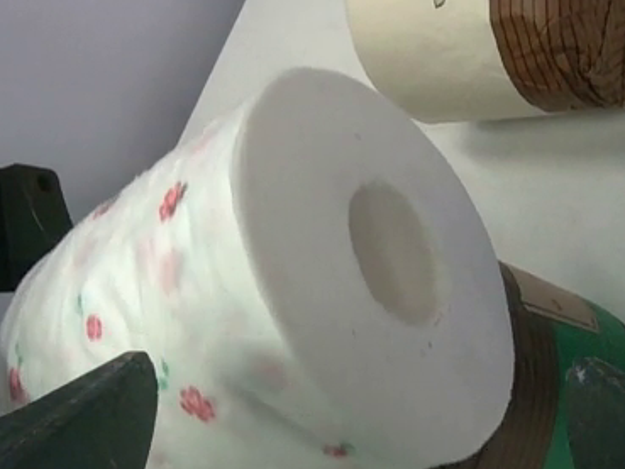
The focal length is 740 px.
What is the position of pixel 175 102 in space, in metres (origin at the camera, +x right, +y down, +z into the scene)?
(-0.125, -0.121, 0.700)

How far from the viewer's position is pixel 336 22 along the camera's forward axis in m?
0.52

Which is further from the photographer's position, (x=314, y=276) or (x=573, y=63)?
(x=573, y=63)

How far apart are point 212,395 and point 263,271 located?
33 millimetres

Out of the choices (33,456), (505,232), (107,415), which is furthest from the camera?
(505,232)

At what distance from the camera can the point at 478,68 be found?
30.0 cm

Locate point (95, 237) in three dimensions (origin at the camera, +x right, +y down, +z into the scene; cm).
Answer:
(-5.4, 0.1, 19.0)

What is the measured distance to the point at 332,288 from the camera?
15.3 centimetres

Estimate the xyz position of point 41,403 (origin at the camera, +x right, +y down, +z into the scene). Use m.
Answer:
(-0.042, 0.026, 0.115)

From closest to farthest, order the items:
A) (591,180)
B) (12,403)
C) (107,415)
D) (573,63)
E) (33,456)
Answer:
(33,456) → (107,415) → (12,403) → (573,63) → (591,180)

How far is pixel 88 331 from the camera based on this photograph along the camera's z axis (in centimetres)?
18.2

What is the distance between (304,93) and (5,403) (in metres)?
0.12

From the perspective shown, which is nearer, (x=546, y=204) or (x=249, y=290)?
(x=249, y=290)

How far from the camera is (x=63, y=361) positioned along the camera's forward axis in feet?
0.62

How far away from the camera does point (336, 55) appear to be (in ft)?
1.68

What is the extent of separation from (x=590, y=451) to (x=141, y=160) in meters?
0.63

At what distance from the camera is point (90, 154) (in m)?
0.69

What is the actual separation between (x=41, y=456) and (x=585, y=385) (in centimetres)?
9.3

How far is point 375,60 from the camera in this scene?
0.34m

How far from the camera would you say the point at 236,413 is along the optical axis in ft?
0.52

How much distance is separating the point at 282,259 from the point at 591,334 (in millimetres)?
156
